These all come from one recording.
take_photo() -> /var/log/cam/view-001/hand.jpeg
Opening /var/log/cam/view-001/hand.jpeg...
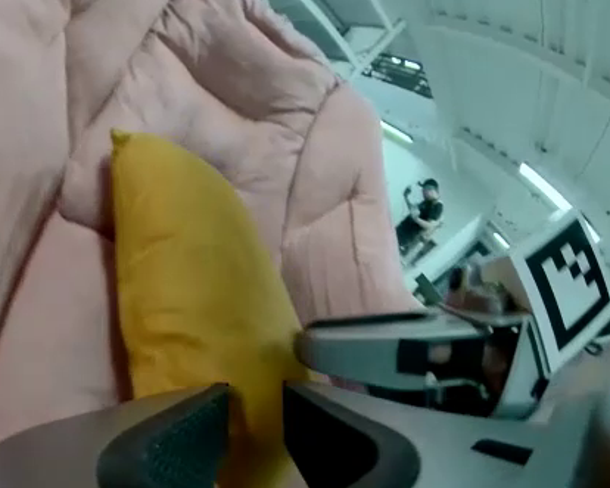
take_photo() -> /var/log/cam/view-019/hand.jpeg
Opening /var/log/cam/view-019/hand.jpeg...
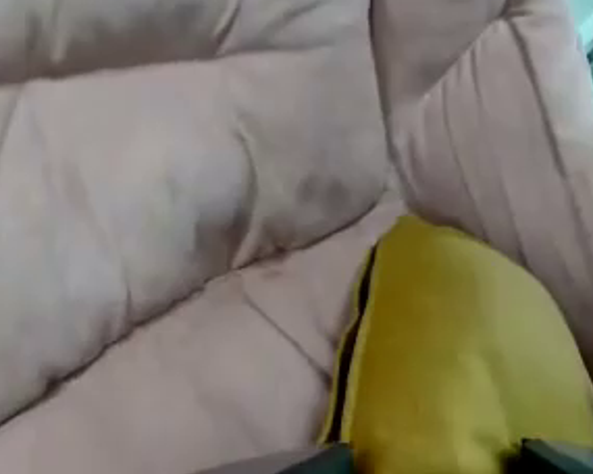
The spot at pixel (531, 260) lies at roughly 19.6 centimetres from the camera.
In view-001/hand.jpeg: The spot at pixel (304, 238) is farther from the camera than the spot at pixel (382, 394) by 28.8 centimetres.
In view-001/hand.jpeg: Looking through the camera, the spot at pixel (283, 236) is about 42.5 centimetres away.
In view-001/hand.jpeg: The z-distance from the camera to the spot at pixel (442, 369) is 9.8 centimetres.
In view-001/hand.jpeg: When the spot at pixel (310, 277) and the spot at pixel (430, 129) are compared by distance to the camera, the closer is the spot at pixel (310, 277).
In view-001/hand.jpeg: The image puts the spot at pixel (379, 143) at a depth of 48.4 centimetres.
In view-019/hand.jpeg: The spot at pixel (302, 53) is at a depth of 21.7 centimetres.
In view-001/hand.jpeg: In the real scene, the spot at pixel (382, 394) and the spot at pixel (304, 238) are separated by 31.1 centimetres, point to point.
